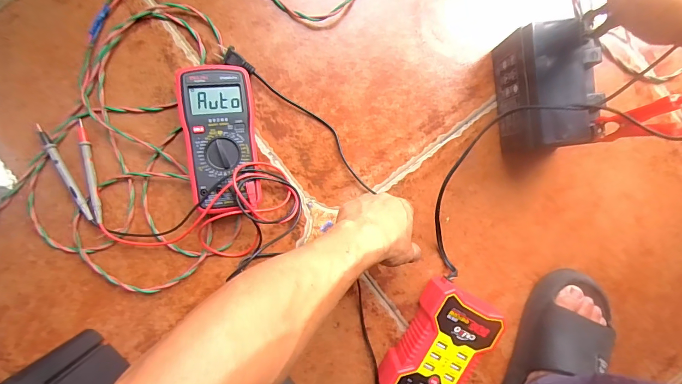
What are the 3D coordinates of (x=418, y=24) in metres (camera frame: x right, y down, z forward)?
(0.108, -0.232, 0.499)

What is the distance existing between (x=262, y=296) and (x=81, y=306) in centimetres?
42.2

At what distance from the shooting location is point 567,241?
1.709ft

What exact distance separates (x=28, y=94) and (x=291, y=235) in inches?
15.78

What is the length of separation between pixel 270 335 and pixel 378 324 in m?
0.32

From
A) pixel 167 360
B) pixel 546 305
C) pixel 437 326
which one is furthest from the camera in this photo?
pixel 546 305

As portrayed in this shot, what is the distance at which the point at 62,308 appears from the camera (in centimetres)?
49.7

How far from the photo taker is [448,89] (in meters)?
0.50

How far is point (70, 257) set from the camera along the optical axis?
0.50 meters

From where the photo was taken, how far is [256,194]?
462 millimetres

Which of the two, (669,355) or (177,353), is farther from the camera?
(669,355)

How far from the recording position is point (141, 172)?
1.587 ft

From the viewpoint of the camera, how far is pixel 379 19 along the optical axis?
495 millimetres

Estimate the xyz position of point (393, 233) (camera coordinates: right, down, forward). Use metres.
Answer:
(0.050, 0.040, 0.345)

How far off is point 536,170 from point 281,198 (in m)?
0.36

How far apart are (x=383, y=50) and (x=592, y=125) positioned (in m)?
0.28

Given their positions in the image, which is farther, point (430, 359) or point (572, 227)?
point (572, 227)

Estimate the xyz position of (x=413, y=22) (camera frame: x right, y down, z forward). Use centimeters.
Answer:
(10.1, -23.6, 49.8)

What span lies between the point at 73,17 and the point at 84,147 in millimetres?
173

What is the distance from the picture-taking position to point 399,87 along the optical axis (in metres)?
0.50

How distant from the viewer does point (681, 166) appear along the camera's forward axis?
0.52m

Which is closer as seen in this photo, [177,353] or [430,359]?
[177,353]

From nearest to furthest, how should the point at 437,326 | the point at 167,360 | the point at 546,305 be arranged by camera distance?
the point at 167,360, the point at 437,326, the point at 546,305
